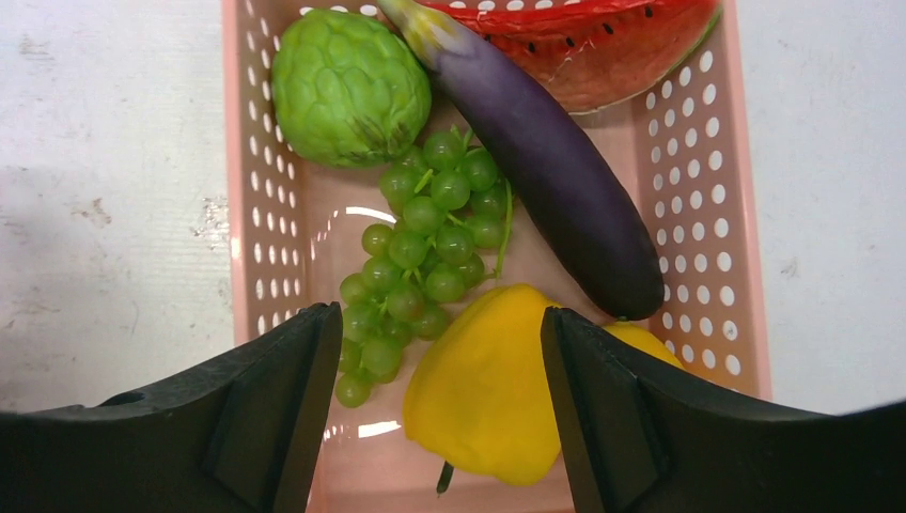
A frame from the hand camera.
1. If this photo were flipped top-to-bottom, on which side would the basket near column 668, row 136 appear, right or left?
right
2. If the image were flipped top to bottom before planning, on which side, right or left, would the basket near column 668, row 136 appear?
right
